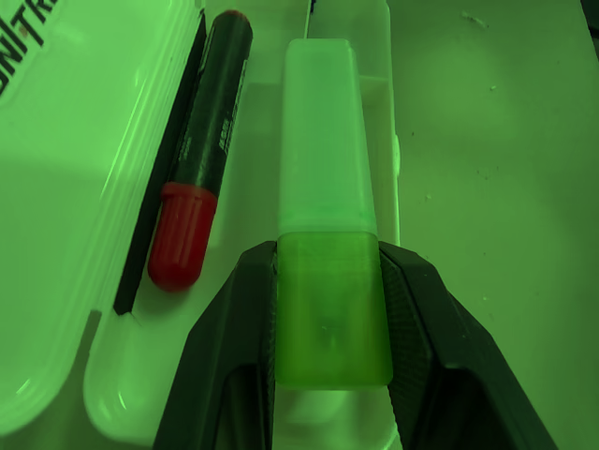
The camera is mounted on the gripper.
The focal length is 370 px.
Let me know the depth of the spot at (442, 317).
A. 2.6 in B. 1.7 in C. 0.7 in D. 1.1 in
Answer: A
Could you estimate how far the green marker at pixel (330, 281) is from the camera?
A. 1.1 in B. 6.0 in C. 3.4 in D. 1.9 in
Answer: C
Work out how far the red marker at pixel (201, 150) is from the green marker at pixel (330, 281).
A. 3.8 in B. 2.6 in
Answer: B
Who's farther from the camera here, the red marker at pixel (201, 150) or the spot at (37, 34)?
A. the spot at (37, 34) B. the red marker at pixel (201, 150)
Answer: B
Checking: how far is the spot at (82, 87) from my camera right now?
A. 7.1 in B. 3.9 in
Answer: B
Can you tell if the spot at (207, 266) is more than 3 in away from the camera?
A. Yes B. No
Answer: A
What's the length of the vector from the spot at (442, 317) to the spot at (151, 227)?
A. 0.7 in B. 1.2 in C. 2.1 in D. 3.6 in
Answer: D
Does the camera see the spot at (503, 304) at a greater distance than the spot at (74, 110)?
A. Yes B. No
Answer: A
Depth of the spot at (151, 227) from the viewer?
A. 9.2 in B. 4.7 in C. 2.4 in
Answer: B
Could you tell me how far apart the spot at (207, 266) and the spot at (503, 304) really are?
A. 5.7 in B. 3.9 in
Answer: B
